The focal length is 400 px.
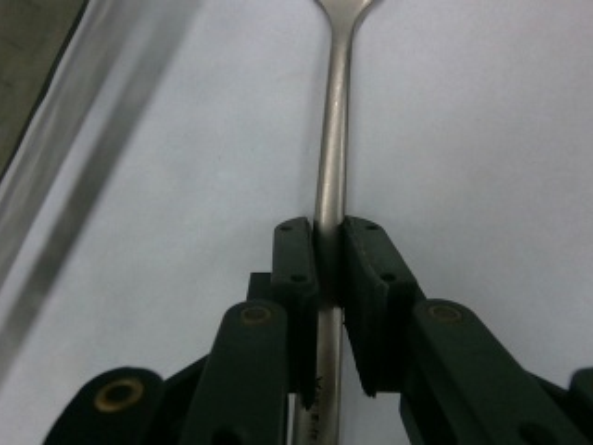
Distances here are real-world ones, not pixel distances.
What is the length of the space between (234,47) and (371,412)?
10.4 cm

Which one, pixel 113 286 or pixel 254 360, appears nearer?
pixel 254 360

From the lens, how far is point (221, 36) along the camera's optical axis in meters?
0.105

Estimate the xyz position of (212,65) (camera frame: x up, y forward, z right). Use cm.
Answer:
(4.1, 10.6, -2.2)

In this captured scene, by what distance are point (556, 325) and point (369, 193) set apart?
0.063 meters

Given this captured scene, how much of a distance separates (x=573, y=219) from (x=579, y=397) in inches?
2.71

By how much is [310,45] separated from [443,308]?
0.074 meters

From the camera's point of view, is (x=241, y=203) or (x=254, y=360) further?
(x=241, y=203)

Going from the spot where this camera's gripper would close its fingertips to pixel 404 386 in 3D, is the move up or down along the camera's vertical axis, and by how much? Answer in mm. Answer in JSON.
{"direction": "down", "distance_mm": 21}

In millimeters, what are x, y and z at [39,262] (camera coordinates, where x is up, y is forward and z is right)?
(-11, 112, -73)

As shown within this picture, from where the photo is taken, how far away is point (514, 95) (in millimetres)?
104

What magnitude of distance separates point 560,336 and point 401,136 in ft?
0.230

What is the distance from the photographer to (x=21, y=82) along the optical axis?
9.5 centimetres

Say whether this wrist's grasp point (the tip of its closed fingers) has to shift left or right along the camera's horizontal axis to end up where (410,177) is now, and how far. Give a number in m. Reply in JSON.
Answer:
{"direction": "right", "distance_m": 0.022}

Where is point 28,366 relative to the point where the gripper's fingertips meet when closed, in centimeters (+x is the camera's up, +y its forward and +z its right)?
(-3.4, 0.2, -8.6)

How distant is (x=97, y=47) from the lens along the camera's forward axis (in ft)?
0.347

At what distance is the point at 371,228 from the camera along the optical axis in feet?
0.299

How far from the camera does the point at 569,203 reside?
0.106 metres

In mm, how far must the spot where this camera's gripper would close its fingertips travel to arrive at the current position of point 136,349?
61

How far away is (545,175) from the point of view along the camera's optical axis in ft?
0.346

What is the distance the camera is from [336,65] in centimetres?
10.4

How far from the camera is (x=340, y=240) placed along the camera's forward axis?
9.4 centimetres

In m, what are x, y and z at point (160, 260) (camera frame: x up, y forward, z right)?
(-0.011, 0.111, -0.038)

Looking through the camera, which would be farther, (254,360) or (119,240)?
(119,240)

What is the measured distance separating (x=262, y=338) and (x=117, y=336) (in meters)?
0.071
